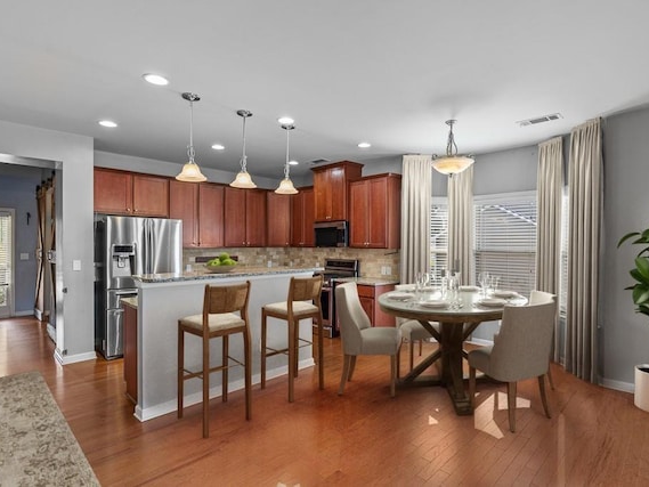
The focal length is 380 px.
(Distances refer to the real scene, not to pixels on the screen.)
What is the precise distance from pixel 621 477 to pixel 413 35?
296 cm

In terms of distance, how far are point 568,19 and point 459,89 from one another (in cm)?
101

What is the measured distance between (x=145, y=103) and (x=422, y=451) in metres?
3.62

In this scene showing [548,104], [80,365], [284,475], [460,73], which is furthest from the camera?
[80,365]

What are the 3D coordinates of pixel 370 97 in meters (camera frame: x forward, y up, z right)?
(3.26, 1.27, 0.40)

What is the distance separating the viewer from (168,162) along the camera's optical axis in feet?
19.8

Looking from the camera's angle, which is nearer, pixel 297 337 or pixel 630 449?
pixel 630 449

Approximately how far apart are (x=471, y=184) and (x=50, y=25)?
4711 millimetres

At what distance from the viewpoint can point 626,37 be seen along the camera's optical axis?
226 cm

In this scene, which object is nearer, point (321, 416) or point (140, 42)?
point (140, 42)

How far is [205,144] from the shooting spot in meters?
4.87

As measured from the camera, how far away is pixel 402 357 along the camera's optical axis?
15.3 ft

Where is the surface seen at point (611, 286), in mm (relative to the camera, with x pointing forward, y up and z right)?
(3708, -432, 2864)

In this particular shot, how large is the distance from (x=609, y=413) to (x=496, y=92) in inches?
112

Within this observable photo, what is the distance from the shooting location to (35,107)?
353 cm

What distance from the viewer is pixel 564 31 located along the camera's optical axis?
221cm

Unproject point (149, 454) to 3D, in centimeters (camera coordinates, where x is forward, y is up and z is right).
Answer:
(252, -140, -116)

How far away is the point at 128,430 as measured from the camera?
283 cm

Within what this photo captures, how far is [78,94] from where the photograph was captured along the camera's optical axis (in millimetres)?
3210

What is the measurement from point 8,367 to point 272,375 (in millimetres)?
2946

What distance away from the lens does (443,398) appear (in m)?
3.41

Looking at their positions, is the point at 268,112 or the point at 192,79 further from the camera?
the point at 268,112

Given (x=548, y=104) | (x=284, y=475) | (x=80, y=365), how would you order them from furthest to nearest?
(x=80, y=365) → (x=548, y=104) → (x=284, y=475)
